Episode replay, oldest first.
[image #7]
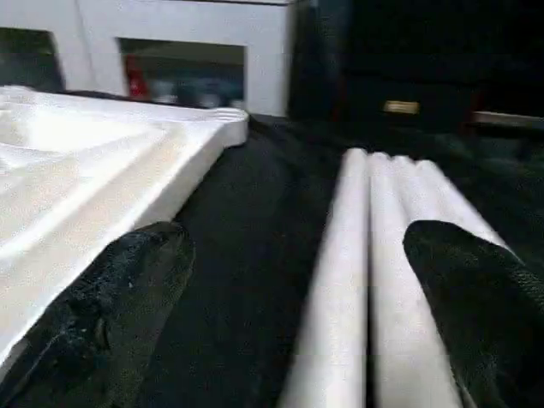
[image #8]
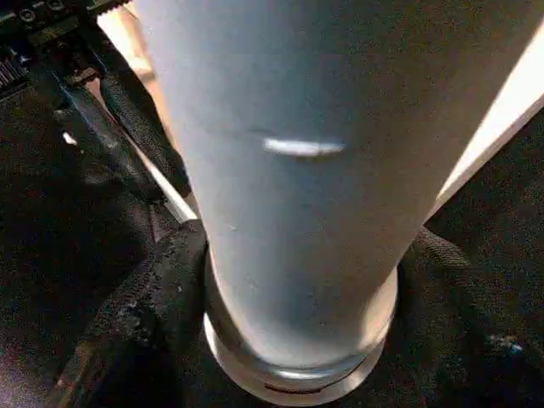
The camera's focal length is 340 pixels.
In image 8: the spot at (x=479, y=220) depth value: 17.1 cm
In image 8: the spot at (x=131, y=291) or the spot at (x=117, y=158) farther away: The spot at (x=117, y=158)
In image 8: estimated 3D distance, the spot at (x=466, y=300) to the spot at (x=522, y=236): 12.6 cm
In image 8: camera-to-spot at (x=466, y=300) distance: 7.0 cm
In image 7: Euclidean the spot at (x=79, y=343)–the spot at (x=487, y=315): 7.8 cm
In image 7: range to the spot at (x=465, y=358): 7.1 cm
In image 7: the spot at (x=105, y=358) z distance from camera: 6.6 cm
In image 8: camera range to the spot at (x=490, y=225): 16.9 cm
